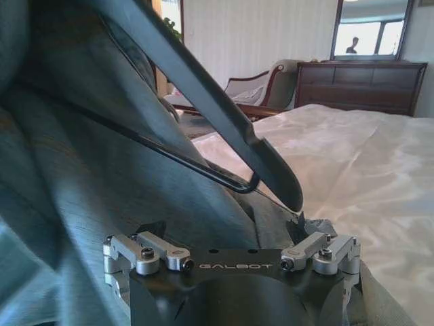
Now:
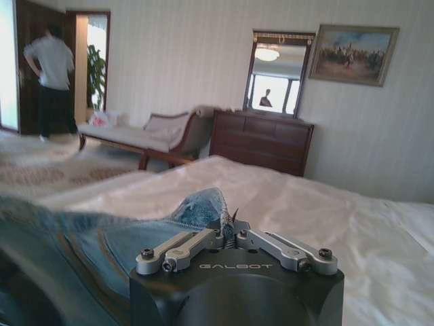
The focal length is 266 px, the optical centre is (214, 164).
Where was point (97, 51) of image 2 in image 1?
[171, 23]
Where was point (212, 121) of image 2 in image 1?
[296, 76]
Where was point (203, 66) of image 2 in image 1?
[281, 17]
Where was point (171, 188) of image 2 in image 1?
[276, 130]
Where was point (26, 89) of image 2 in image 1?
hidden
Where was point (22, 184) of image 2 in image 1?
hidden
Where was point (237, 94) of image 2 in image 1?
[322, 44]
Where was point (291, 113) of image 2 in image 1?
[393, 55]
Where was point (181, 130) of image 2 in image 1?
[263, 89]
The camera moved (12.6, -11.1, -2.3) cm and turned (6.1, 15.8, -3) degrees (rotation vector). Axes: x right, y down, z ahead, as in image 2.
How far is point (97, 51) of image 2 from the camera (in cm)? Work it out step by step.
Match in image 1: (171, 23)
Lens distortion: small
Corrected for the turn = (171, 23) rotated by (-6.1, -15.8, 3) degrees = (102, 44)
Parallax in y = 44 - 51 = -7 px, too small to triangulate
Depth by eye ≈ 442.1 cm
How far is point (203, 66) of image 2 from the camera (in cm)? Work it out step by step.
Match in image 1: (281, 17)
Lens distortion: small
Corrected for the turn = (281, 17) rotated by (-6.1, -15.8, 3) degrees = (211, 58)
Parallax in x = 211 - 203 = 8 px, too small to triangulate
Depth by eye ≈ 364.8 cm
